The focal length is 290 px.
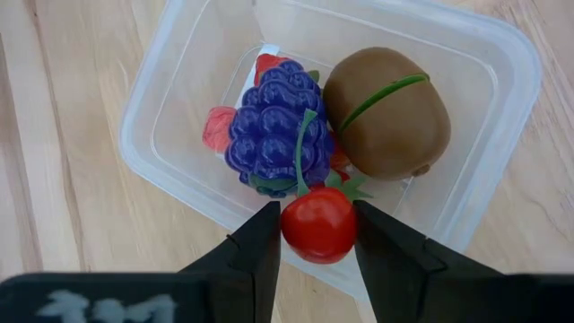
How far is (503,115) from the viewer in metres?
0.108

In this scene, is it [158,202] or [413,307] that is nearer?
[413,307]

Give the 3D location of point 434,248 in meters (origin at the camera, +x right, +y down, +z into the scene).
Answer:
(0.034, 0.020, 0.068)

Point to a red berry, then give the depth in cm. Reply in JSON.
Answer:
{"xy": [319, 223], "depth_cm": 9.2}

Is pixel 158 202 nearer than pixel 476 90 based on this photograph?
No

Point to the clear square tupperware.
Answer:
(333, 135)

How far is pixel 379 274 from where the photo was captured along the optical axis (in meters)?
0.079

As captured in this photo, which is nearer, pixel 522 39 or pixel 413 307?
pixel 413 307

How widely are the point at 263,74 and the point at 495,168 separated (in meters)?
0.101

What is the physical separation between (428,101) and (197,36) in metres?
0.165

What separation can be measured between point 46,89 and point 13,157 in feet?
0.221

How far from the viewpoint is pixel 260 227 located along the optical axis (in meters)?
0.081

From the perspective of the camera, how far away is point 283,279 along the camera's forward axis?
7.04 inches

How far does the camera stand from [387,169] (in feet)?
0.412

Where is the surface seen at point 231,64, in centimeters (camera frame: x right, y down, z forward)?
(-3.8, -6.7, 19.8)

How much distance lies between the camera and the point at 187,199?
14.2 centimetres

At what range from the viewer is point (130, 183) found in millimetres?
216

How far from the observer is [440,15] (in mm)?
116

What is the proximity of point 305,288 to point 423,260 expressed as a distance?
12.7 centimetres
